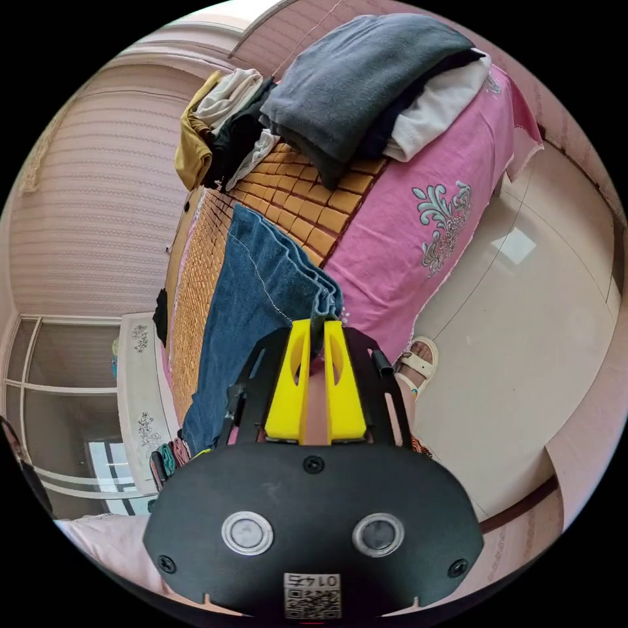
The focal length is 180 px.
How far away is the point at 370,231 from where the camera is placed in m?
0.149

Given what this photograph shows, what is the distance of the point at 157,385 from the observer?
1.200 m

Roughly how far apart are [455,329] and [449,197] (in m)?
0.479

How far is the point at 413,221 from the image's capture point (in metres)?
0.136

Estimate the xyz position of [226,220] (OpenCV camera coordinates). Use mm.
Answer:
(-216, -242, 378)

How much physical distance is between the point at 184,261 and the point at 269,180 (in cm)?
77.6

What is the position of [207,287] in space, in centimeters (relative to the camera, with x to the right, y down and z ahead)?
(-29.0, -8.6, 44.0)

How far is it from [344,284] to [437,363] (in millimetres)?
513

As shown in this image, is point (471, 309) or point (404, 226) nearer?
point (404, 226)

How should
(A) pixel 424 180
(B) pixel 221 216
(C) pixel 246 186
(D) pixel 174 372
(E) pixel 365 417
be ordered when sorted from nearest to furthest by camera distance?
(E) pixel 365 417 < (A) pixel 424 180 < (C) pixel 246 186 < (B) pixel 221 216 < (D) pixel 174 372

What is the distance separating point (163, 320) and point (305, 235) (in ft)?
5.716

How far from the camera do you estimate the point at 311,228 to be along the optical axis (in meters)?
0.184

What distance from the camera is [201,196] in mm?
671

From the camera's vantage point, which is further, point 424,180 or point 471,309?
point 471,309

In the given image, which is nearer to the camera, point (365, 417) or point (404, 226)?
point (365, 417)

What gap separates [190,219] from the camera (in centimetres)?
79.1

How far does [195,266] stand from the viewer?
56.4cm

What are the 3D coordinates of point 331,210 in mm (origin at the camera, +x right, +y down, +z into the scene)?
(18, -108, 164)

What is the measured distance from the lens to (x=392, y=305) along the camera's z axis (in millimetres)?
179

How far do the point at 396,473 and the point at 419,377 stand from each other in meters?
0.556

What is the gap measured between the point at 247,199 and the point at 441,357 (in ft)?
2.170

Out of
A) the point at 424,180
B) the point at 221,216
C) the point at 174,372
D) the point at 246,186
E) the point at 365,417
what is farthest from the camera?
the point at 174,372

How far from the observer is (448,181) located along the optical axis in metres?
0.112
